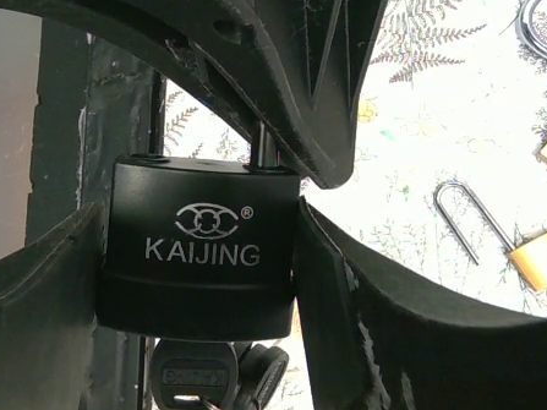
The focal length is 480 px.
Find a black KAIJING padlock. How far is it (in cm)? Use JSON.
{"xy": [201, 230], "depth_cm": 12.7}
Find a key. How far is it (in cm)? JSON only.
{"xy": [191, 372], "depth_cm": 13.1}
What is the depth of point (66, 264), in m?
0.10
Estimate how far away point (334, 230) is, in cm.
11.7
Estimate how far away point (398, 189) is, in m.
0.32
